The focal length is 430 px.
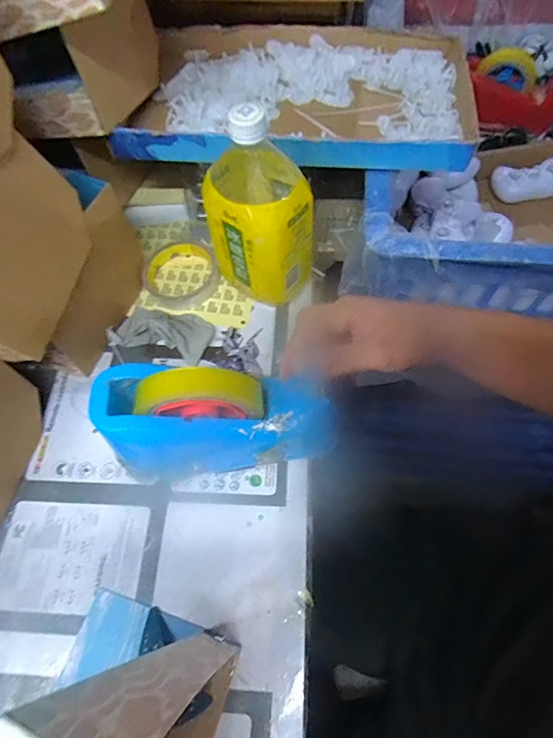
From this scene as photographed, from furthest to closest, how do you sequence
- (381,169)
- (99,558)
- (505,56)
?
(505,56) > (381,169) > (99,558)

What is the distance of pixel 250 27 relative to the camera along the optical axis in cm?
51.9

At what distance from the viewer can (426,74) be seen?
49.8 centimetres

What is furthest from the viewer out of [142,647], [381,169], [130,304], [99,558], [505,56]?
[505,56]

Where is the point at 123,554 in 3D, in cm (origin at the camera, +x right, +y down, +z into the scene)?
(-13.6, 16.4, 38.5)

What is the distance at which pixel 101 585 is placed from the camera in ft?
1.222

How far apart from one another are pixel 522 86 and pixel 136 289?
84.3 centimetres

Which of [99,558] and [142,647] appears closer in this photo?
[142,647]

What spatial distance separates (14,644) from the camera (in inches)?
14.10

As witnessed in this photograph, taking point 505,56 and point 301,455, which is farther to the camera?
point 505,56

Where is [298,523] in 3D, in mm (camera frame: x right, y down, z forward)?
(20, 138, 388)

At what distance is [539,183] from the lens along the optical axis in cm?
73.8

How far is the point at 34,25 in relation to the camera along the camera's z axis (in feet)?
1.116

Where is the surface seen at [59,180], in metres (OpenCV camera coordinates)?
(-0.186, -0.162, 0.372)

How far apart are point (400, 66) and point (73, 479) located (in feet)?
1.899

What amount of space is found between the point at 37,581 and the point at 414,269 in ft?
1.455

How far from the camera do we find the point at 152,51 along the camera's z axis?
48.0 centimetres

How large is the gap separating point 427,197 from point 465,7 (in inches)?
18.72

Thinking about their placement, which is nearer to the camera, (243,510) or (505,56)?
(243,510)

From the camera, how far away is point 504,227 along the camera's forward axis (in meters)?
0.681

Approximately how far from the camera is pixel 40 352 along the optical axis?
36.8 centimetres

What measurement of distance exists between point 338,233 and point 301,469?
0.998 ft

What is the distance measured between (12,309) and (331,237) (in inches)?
14.28
